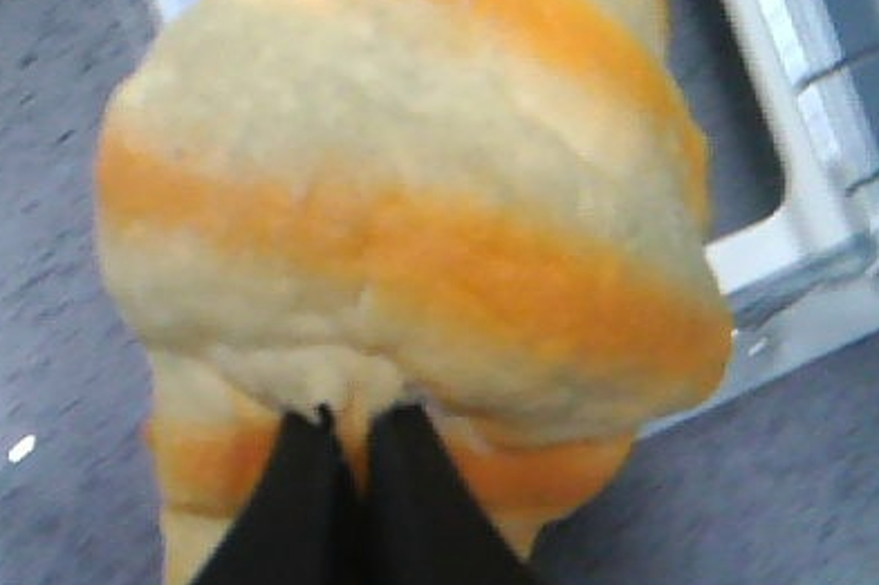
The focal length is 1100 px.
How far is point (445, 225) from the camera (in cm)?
11.3
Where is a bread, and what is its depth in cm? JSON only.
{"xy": [406, 131], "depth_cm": 11.5}
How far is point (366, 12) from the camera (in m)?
0.120
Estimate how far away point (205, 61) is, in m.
0.118
